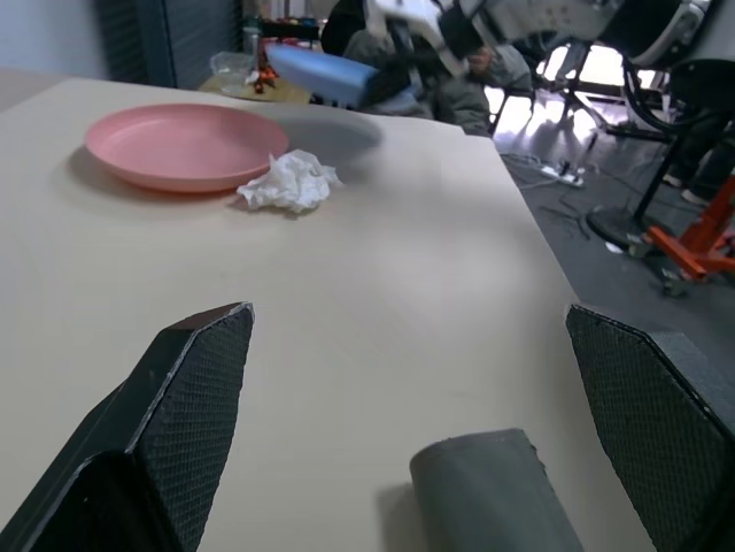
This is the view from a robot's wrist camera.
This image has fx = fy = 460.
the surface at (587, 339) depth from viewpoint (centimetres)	9.2
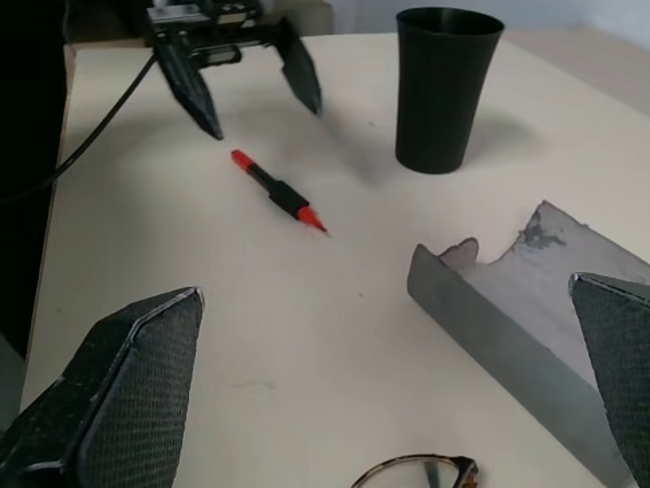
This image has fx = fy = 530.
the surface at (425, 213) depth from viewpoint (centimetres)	39.0
